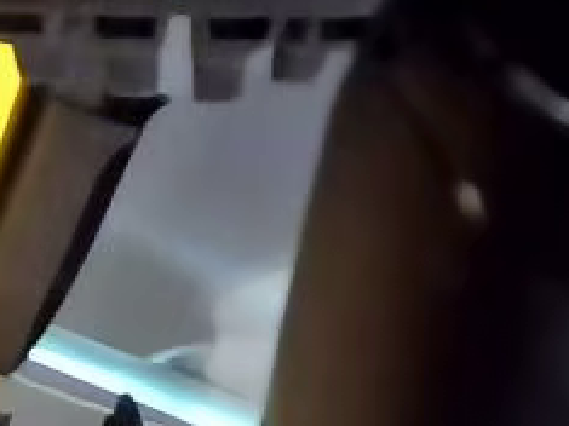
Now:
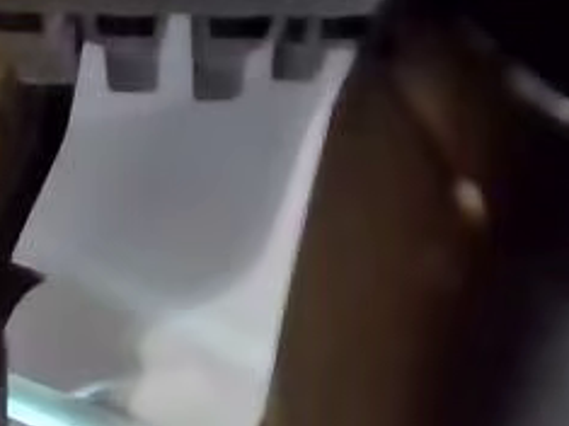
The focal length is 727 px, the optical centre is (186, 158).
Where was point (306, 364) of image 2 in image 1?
on the gripper
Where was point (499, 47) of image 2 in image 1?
on the gripper
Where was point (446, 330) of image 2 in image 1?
on the gripper
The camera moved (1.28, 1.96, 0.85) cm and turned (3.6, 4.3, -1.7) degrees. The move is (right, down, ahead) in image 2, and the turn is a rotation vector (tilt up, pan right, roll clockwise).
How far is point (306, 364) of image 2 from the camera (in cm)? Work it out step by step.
Same point in image 1: it moves with the camera, so can't triangulate
Depth ≈ 6.5 cm
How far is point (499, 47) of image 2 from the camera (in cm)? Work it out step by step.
Same point in image 1: it moves with the camera, so can't triangulate
Depth ≈ 4.9 cm
